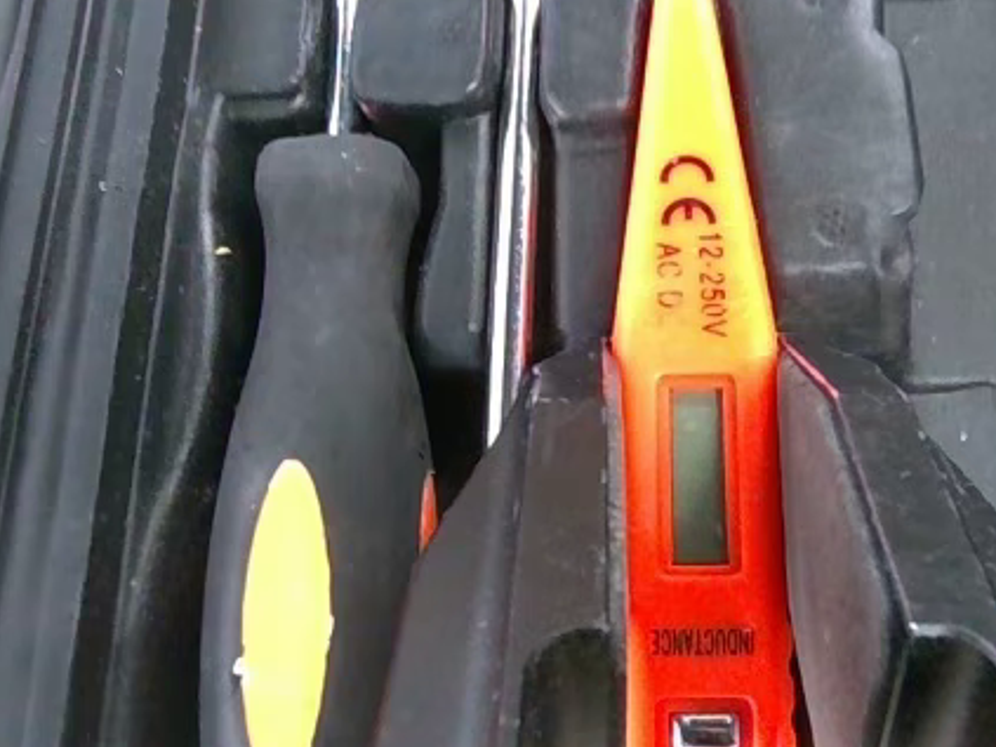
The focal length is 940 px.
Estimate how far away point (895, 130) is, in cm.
10.6
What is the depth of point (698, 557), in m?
0.088
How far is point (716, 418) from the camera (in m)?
0.091
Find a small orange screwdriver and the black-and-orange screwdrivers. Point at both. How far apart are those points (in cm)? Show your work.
Small orange screwdriver: at (691, 434), depth ≈ 9.1 cm
Black-and-orange screwdrivers: at (311, 554), depth ≈ 9.4 cm
Gap in the image plane ≈ 4.0 cm
Depth gap = 9.4 - 9.1 = 0.3 cm
Total distance = sqrt(gap in the image plane^2 + depth gap^2) = sqrt(4.0^2 + 0.3^2) = 4.0 cm
